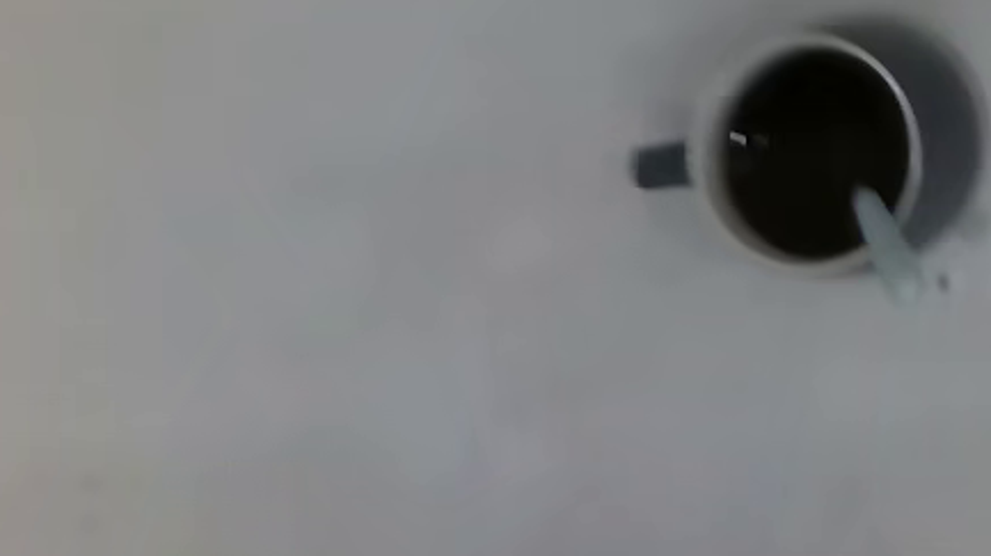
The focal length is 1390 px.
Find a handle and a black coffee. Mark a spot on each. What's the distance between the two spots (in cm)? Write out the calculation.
Handle: at (660, 165), depth: about 52.4 cm
Black coffee: at (818, 129), depth: about 50.8 cm
Gap in the image plane: about 5.8 cm
Depth gap = 52.4 - 50.8 = 1.6 cm
Straight-line distance = sqrt(gap in the image plane^2 + depth gap^2) = sqrt(5.8^2 + 1.6^2) = 6.0 cm
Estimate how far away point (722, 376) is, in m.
0.586
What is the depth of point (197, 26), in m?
0.662
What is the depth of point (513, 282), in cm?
61.9
